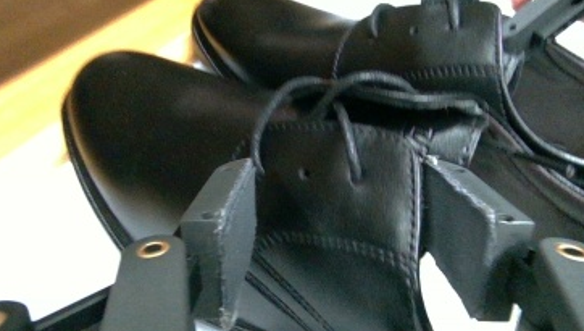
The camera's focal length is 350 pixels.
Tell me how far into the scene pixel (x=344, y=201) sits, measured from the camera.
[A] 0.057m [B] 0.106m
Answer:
B
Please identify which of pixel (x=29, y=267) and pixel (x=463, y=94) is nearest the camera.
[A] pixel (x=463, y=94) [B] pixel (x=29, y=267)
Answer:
A
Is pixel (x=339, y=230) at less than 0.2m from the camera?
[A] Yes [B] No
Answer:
A
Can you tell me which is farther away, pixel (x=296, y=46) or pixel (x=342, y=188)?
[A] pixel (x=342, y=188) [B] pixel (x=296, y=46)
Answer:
B
